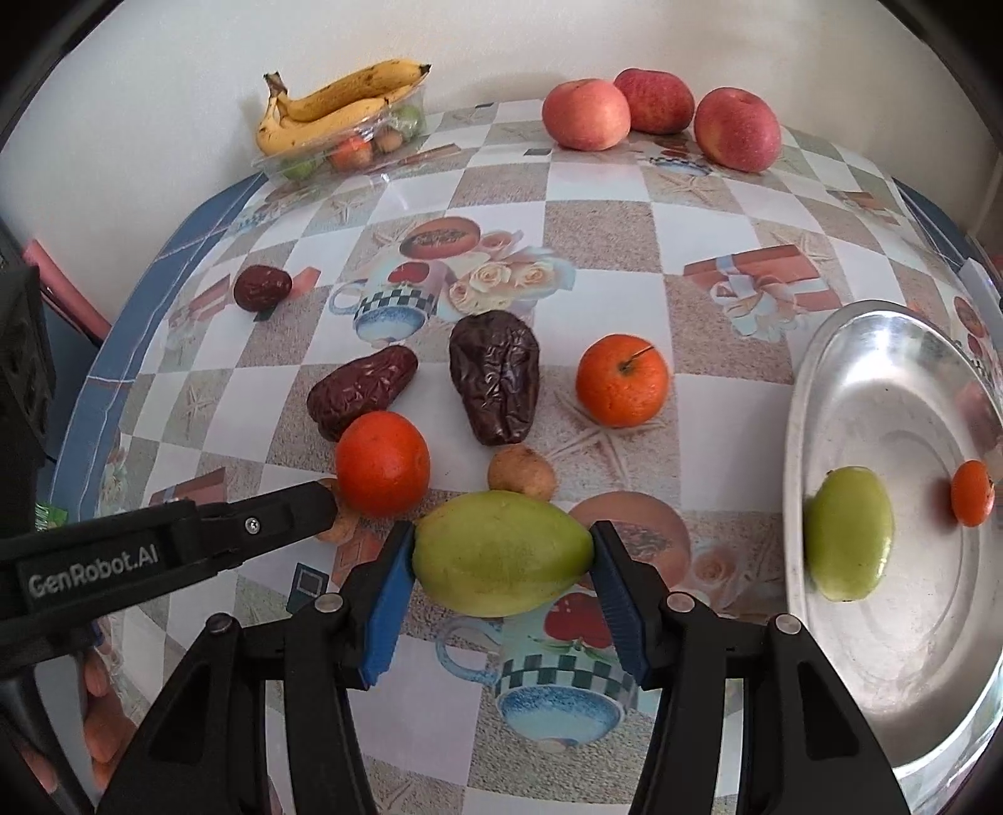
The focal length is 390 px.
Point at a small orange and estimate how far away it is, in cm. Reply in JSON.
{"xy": [381, 456], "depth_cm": 13.0}
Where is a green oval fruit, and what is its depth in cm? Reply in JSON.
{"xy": [496, 553], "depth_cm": 9.7}
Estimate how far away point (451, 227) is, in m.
0.220
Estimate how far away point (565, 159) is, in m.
0.237
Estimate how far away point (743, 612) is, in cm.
11.2
